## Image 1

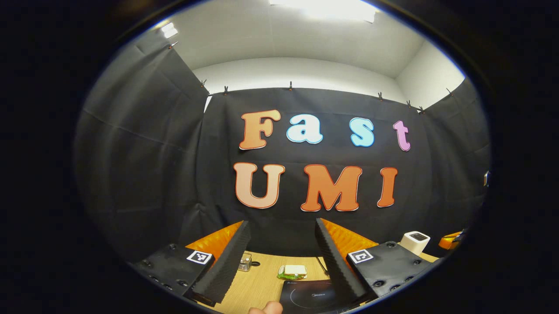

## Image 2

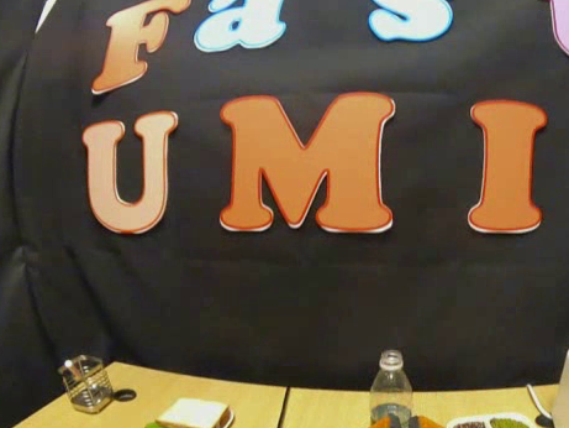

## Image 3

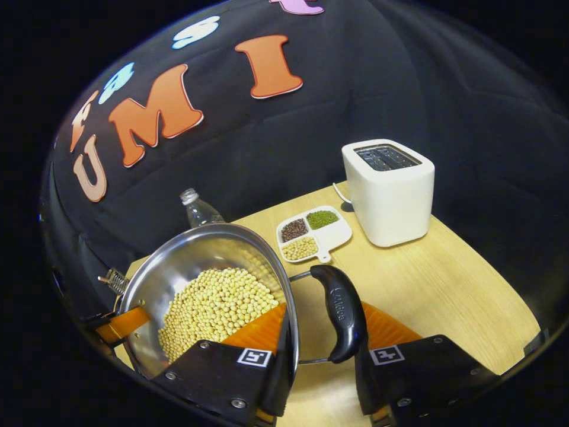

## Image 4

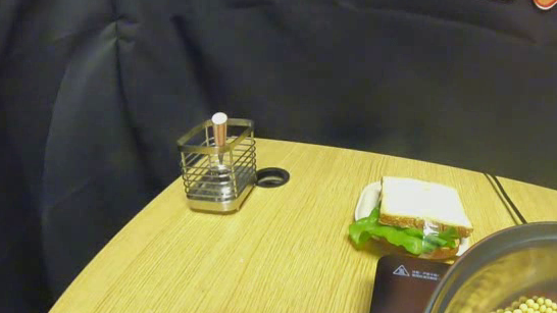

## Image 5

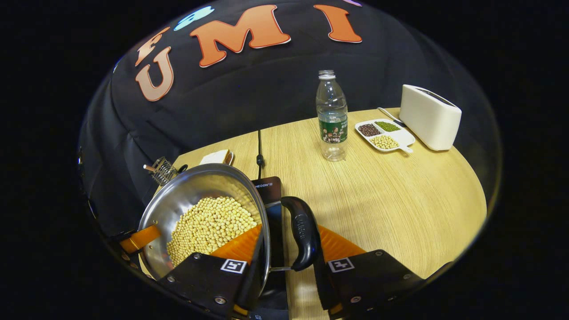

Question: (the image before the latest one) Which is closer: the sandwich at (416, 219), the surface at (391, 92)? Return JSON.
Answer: {"estimate": "sandwich at (416, 219)"}

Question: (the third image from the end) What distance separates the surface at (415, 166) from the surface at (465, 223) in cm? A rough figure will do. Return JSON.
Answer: {"estimate_cm": 51}

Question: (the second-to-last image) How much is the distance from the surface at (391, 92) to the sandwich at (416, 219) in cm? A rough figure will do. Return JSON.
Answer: {"estimate_cm": 30}

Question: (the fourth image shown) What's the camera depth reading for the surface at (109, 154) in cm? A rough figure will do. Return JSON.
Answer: {"estimate_cm": 69}

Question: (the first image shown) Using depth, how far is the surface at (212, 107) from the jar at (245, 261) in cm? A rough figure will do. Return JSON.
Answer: {"estimate_cm": 125}

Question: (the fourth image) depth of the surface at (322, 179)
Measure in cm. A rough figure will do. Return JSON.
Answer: {"estimate_cm": 51}

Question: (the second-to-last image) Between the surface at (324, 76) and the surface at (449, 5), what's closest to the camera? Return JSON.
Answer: {"estimate": "surface at (449, 5)"}

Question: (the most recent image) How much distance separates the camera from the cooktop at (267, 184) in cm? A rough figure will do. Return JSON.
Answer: {"estimate_cm": 24}

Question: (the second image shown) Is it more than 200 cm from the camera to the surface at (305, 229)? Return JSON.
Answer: {"estimate": false}

